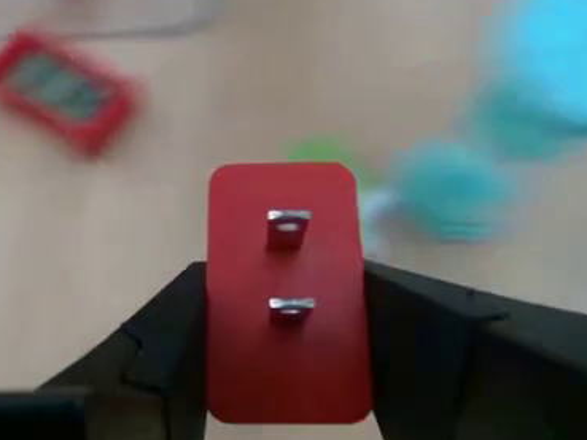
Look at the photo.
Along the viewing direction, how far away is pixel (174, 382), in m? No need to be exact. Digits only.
0.06

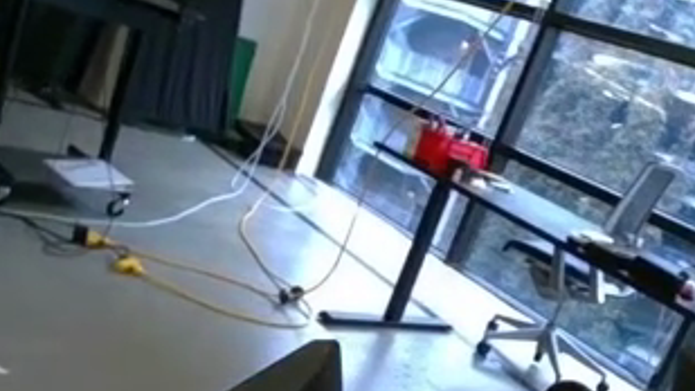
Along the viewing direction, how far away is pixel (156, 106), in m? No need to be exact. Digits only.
5.12

